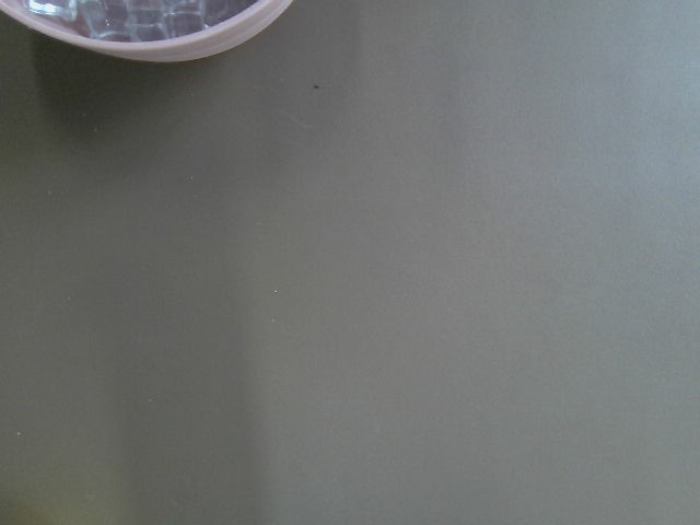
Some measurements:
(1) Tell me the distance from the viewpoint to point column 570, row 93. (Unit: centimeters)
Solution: 33.0 cm or so.
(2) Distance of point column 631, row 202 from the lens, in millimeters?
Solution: Roughly 335 mm from the viewpoint.
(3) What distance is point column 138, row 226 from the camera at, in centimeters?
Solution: Estimated at 32.5 cm.
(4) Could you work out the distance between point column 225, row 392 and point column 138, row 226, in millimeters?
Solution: My estimate is 121 mm.
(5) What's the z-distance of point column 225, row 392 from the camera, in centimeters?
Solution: Its depth is about 33.2 cm.
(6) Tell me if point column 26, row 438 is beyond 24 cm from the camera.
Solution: Yes.
